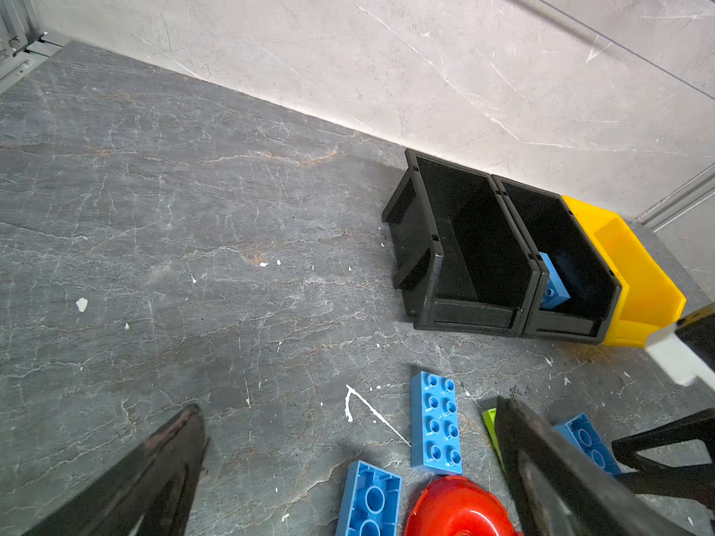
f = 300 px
1. Please identify whether the studs-up blue brick located at 437,456 or the glossy blue brick located at 577,429 is farther from the gripper's fingertips.
The glossy blue brick
2. Compared with the red arch, is the glossy blue brick located at 577,429 further right or left in the photo?
Right
